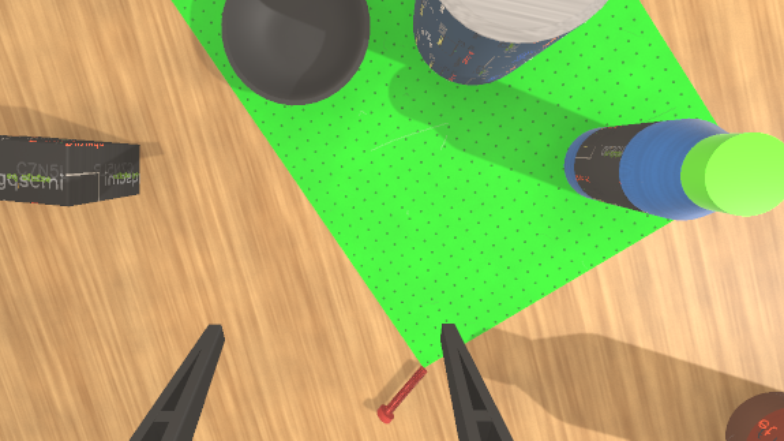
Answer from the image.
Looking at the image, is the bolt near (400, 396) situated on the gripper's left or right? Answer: Right
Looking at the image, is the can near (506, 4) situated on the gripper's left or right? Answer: Right
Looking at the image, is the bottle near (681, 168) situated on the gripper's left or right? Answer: Right
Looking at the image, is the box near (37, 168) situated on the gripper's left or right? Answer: Left
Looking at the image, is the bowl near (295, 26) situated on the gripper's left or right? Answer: Left
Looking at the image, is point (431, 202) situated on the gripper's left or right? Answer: Right
